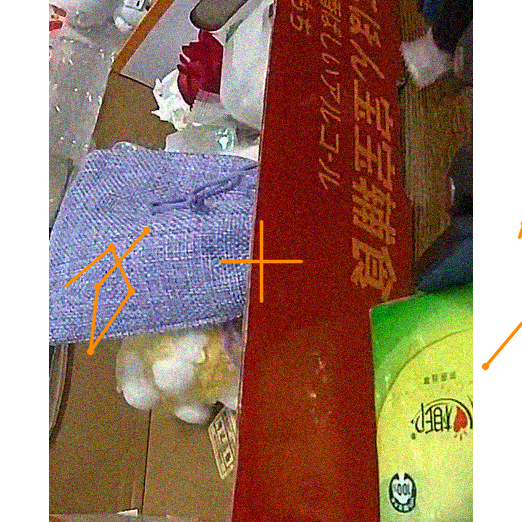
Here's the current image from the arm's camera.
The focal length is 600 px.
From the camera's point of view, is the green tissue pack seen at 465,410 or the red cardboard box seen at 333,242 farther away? Checking the red cardboard box seen at 333,242 against the green tissue pack seen at 465,410, the farther from the camera turns out to be the red cardboard box.
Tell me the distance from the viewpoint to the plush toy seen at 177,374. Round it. Looking through the camera, the plush toy seen at 177,374 is about 23 centimeters away.
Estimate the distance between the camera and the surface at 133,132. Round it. The range from the camera to the surface at 133,132 is 43 centimeters.
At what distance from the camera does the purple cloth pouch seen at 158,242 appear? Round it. Seen from the camera, the purple cloth pouch seen at 158,242 lies at a depth of 22 centimeters.
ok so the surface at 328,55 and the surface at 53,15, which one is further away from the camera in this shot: Between the surface at 328,55 and the surface at 53,15, the greater distance from the camera belongs to the surface at 53,15.
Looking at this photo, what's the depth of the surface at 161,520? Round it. The surface at 161,520 is at a depth of 28 centimeters.
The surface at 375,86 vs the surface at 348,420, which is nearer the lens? Weighing the surface at 375,86 against the surface at 348,420 for camera distance, the nearer is the surface at 348,420.
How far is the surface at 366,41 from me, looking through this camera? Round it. The surface at 366,41 is at a depth of 23 centimeters.
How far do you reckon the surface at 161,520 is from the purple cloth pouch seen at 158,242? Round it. Taking depth into account, the surface at 161,520 and the purple cloth pouch seen at 158,242 are 15 centimeters apart.
